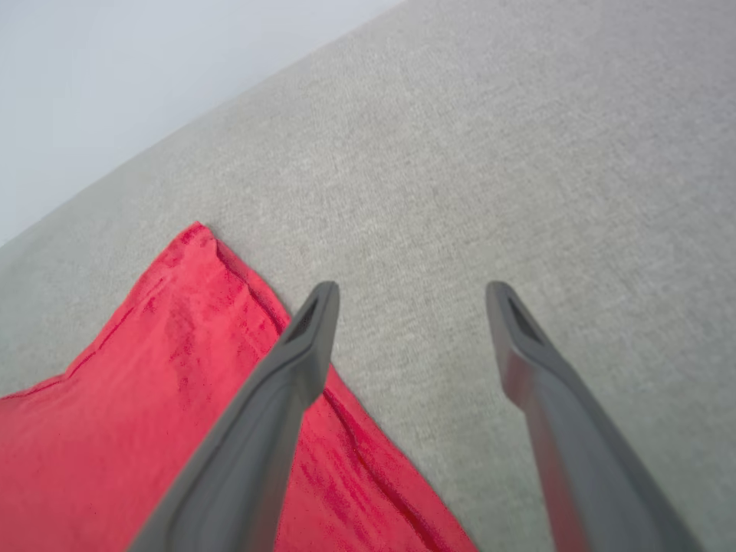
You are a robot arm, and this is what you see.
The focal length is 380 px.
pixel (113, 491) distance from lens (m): 0.202
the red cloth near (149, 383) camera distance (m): 0.223
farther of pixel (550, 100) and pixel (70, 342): pixel (70, 342)
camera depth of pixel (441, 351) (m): 0.165
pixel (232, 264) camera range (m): 0.243
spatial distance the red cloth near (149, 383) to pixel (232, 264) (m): 0.082
